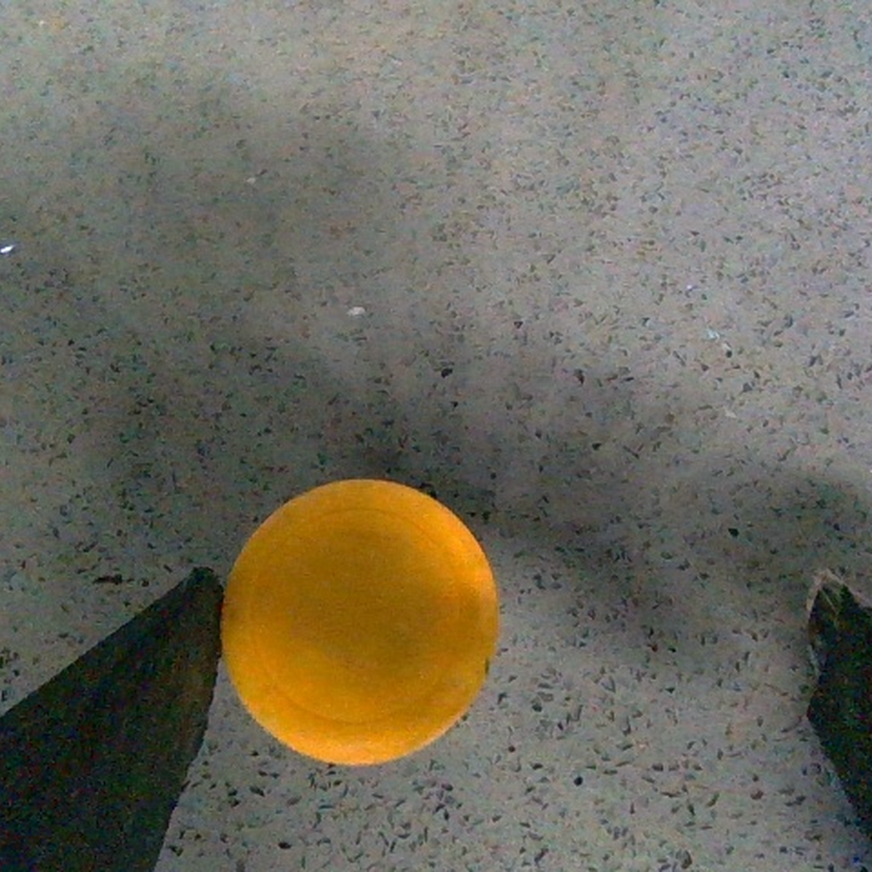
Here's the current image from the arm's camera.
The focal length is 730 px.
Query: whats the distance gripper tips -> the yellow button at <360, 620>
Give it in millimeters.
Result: 21mm.
